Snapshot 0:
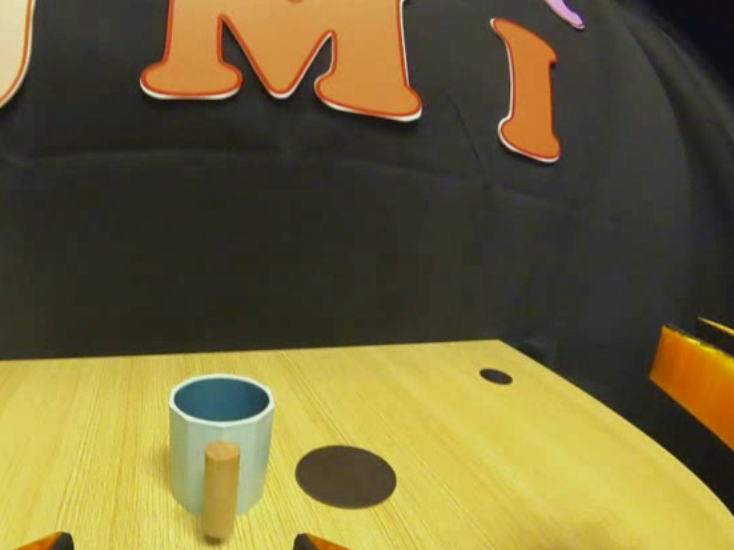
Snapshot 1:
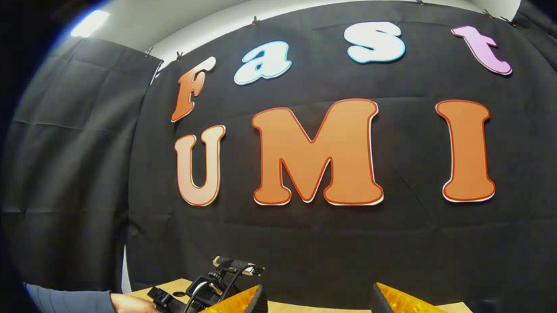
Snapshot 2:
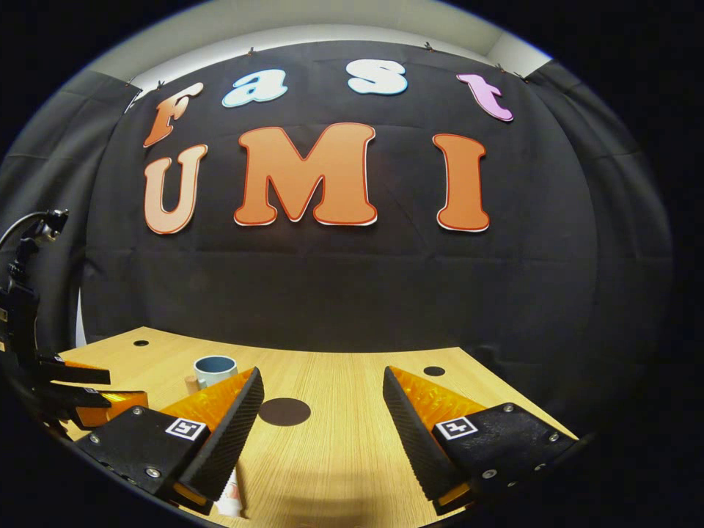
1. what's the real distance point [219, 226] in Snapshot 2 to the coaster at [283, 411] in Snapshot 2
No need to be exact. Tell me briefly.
About 0.54 meters apart.
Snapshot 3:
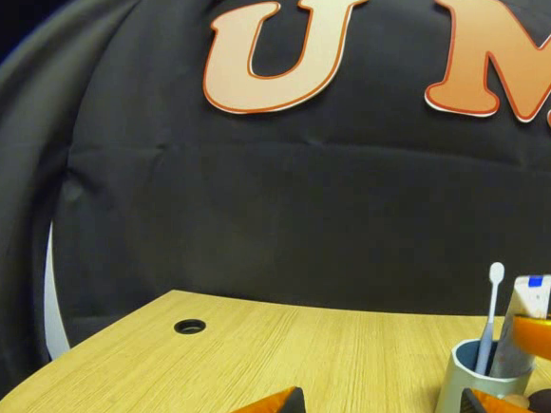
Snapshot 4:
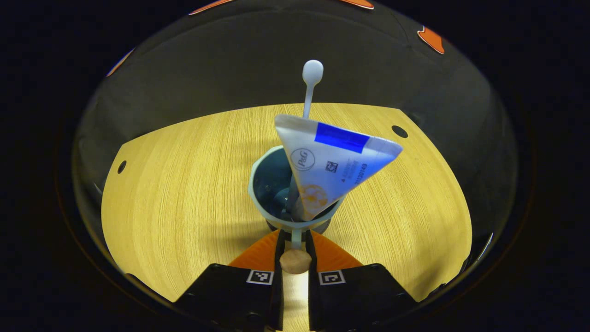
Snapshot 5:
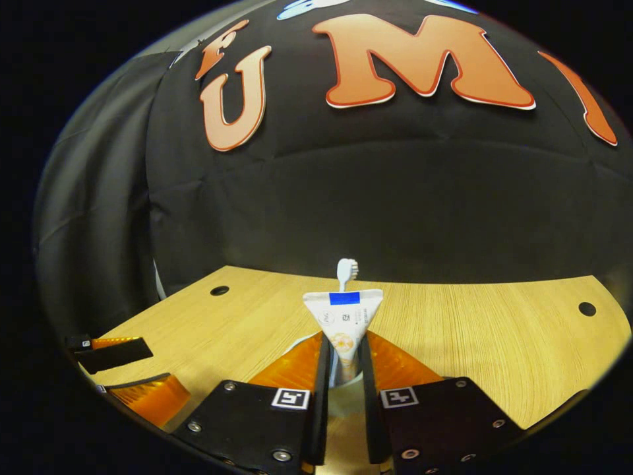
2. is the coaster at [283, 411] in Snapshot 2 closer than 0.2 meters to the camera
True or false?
False
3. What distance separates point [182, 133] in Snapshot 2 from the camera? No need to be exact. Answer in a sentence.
I'd estimate 0.56 meters.
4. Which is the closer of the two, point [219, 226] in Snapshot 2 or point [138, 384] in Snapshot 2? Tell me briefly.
Point [138, 384] in Snapshot 2.
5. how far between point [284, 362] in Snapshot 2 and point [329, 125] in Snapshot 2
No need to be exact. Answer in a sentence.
The distance is about 0.71 meters.
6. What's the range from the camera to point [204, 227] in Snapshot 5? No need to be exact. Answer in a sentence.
The camera is 0.64 meters from point [204, 227] in Snapshot 5.
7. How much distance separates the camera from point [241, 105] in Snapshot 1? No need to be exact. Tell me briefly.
Estimated at 0.74 meters.
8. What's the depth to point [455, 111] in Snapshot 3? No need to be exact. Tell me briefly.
About 0.43 meters from the camera.
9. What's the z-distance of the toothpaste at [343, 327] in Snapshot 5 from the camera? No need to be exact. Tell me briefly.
About 0.12 meters from the camera.
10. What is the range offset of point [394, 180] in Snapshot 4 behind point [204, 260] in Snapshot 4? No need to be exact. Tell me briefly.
by 0.11 meters
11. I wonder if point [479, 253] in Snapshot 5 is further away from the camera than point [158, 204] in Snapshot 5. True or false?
False
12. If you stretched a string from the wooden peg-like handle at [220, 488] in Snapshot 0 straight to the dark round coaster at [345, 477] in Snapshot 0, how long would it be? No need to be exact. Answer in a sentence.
The distance is about 0.16 meters.
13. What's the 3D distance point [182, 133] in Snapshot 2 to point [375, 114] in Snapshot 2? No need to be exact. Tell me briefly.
Roughly 0.63 meters in a straight line.
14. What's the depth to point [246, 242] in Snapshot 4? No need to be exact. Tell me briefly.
Maybe 0.20 meters.
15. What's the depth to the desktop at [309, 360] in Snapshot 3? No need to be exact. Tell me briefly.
0.35 meters.
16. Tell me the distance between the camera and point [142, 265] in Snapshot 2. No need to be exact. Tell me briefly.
Looks like 0.59 meters.
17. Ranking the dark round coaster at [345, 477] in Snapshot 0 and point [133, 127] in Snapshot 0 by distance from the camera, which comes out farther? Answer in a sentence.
The farther one is point [133, 127] in Snapshot 0.
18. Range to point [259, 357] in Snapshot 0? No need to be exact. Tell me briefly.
Estimated at 0.59 meters.
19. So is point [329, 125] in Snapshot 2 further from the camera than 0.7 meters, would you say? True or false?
False
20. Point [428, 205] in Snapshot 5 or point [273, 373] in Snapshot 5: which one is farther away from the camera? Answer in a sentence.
The more distant is point [428, 205] in Snapshot 5.
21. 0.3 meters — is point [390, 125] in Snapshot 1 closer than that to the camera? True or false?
False
